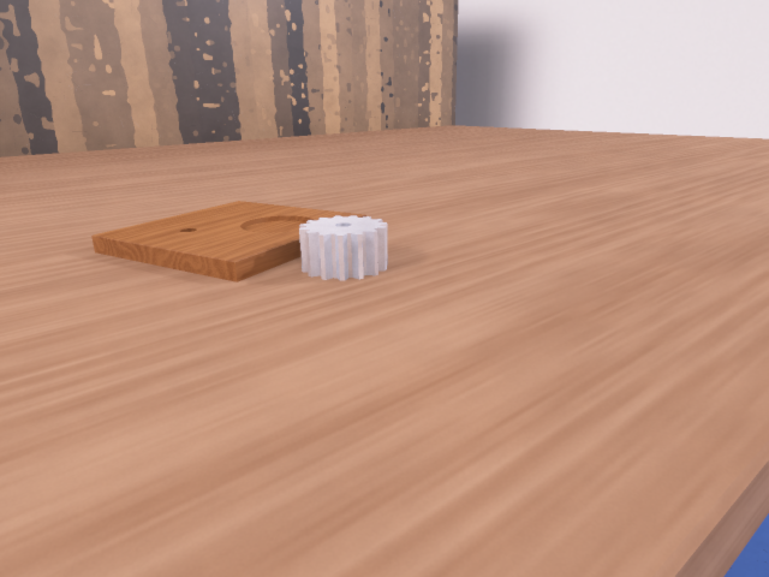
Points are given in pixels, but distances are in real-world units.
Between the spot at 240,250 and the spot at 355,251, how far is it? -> 5.9 cm
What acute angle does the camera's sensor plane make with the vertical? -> 20°
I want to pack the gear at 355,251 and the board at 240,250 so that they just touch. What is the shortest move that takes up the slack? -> 1.0 cm
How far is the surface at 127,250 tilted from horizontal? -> 90°
